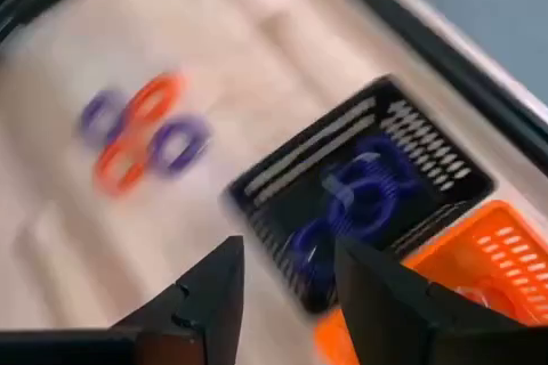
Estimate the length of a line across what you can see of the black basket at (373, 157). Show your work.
Physical span ≈ 15.1 cm
Opposite edges: (270, 251), (441, 132)
Apparent span = √((441 - 270)² + (251 - 132)²) = 208 px
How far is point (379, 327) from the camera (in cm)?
7.7
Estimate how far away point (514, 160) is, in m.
0.294
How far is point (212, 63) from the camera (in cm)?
36.8
